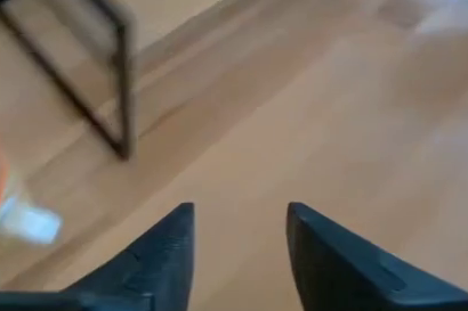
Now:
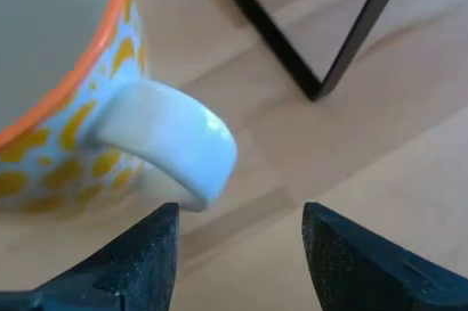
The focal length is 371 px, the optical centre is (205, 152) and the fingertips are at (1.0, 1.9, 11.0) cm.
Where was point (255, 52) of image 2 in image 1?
[85, 138]
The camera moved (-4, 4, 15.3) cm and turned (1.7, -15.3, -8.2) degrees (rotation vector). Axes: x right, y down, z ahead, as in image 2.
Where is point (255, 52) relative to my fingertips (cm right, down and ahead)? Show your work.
Same point in image 1: (85, 138)
Lens distortion: small
Without the rotation = (85, 138) rotated by (-1.7, 15.3, 8.2) degrees = (190, 140)
Disparity in y = 140 - 52 = 88 px
Pixels from centre = 140 - 152 = -12 px
Depth = (focal length * move down - pixels from centre * move ahead) / disparity = (371 * 4 - (-12) * 15.3) / 88 = (1484 - (-183.6)) / 88 = 1667.6 / 88 = 18.9 cm
Right of the camera = (x - centre x) * depth / focal length = (255 - 205) * 18.9 / 371 = 2.5 cm
Down from the camera = (y - centre y) * depth / focal length = (52 - 152) * 18.9 / 371 = -5.1 cm
From the fingertips = (right, down, depth) - fingertips = (2.5, -5.1, 18.9) - (1.0, 1.9, 11.0) = (1.5, -7.0, 7.9) cm
Would the fingertips close on that exact spot? no
